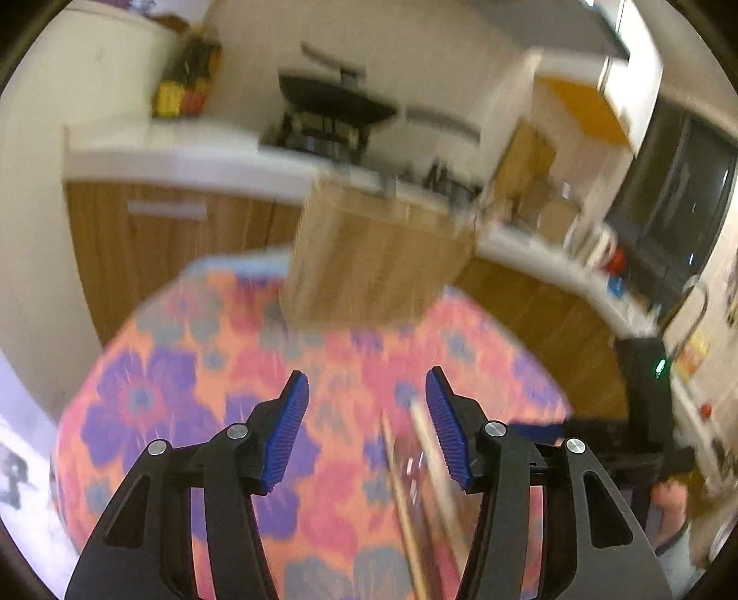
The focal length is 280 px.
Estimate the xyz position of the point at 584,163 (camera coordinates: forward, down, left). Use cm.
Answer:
(105.0, -77.1, -116.2)

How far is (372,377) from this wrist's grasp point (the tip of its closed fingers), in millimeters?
151

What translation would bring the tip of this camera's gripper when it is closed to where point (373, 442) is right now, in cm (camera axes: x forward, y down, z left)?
(9.1, 8.1, -0.4)

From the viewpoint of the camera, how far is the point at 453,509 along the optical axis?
0.627ft

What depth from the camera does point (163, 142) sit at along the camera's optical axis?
0.300m

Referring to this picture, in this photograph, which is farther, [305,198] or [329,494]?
[305,198]

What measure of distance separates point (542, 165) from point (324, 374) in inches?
56.18

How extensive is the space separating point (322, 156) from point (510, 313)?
0.672 meters

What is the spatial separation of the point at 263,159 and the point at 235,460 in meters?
0.403

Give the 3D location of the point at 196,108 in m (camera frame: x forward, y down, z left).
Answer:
(0.531, -0.547, 0.475)

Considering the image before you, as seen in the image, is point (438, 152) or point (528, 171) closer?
point (438, 152)

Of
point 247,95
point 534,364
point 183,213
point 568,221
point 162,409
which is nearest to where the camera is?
point 162,409

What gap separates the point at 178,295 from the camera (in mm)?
246

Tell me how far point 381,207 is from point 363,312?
0.121 meters

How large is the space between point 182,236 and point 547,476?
0.506 meters

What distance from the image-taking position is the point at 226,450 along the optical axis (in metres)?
0.064

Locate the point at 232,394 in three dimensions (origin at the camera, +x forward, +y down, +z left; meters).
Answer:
(0.202, 0.071, 0.110)

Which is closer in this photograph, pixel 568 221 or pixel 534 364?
pixel 534 364

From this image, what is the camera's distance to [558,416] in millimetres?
340

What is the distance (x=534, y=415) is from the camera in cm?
32.3

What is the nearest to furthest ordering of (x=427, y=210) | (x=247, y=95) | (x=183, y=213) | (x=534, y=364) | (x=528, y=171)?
(x=427, y=210) < (x=183, y=213) < (x=534, y=364) < (x=247, y=95) < (x=528, y=171)

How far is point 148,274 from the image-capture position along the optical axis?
0.398 metres

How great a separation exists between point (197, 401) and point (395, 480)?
170mm

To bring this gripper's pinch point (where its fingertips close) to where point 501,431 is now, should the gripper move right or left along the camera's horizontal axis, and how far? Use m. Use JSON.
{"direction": "right", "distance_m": 0.040}

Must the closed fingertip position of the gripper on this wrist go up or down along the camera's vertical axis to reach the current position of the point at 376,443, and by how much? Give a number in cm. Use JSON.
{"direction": "down", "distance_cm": 8.2}

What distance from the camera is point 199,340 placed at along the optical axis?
223mm

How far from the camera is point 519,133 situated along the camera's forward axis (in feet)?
3.106
